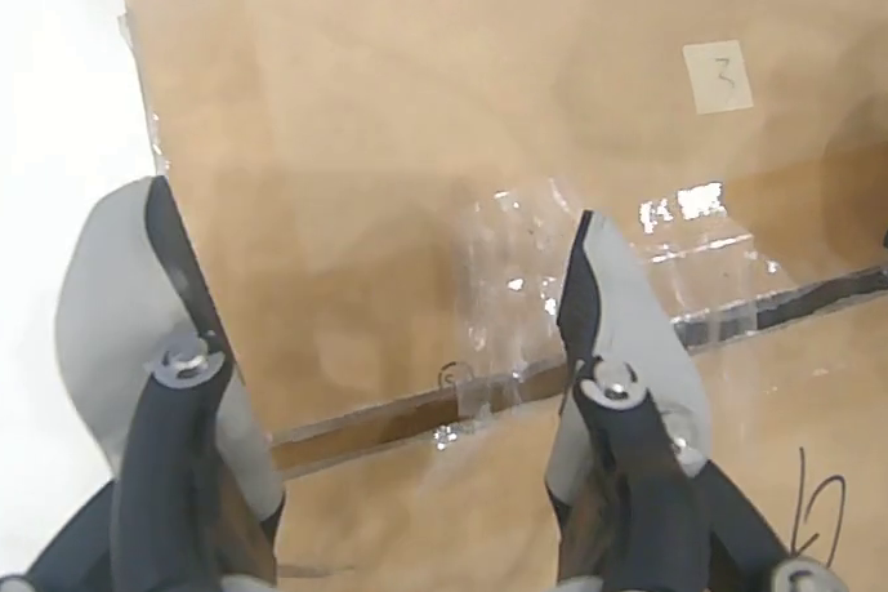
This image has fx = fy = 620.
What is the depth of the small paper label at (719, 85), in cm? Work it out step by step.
Physical size ~ 2.0 cm
Endpoints: (710, 43), (725, 109)
Size in pixels = sqrt((725 - 710)**2 + (109 - 43)**2) = 68 px
Distance from the camera = focal length * physical size / size in pixels = 620 * 2.0 / 68 = 18.2 cm
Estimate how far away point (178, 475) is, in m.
0.073
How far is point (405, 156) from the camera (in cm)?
15.8
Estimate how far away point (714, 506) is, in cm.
7.9
